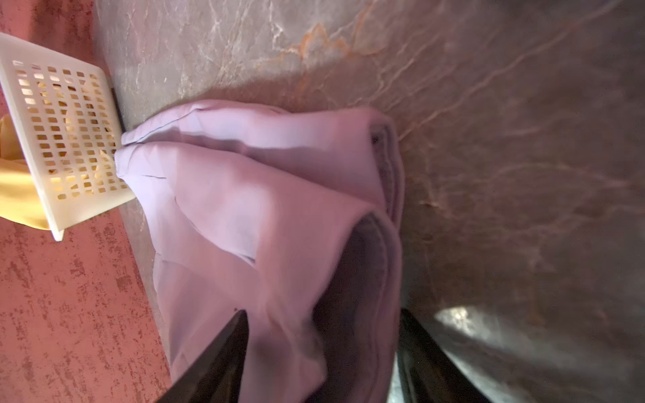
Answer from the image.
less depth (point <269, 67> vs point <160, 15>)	Point <269, 67>
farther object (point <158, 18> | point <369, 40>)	Point <158, 18>
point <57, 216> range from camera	293 millimetres
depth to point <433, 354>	72 millimetres
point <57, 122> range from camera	301 millimetres
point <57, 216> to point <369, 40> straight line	422 millimetres
